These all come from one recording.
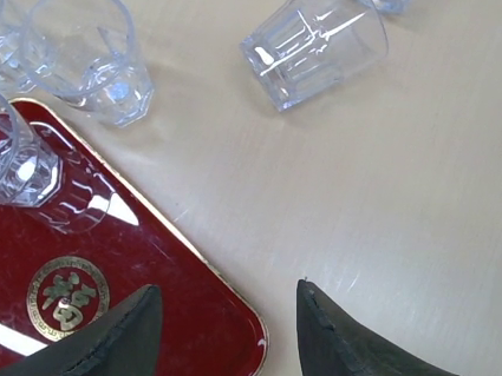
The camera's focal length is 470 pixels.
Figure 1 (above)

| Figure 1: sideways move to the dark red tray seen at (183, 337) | left by 3.2 cm |
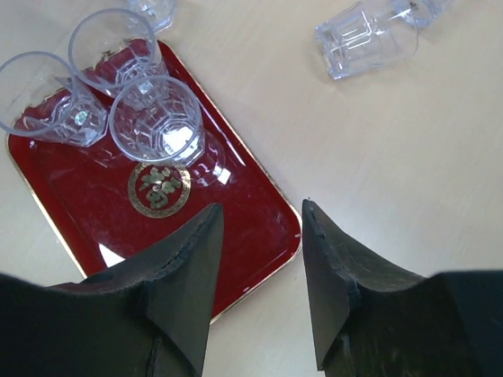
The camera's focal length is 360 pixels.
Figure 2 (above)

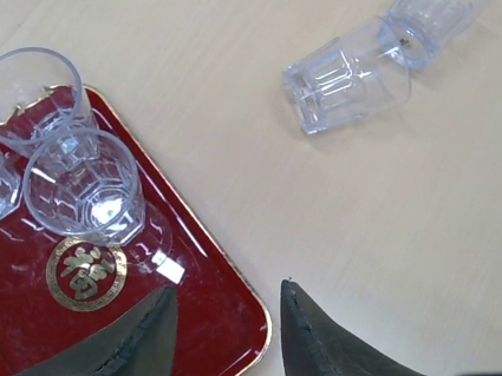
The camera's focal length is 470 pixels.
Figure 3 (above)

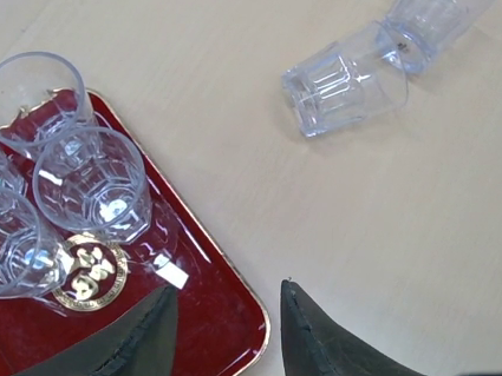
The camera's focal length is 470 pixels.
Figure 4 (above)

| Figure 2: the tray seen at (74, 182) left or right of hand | left |
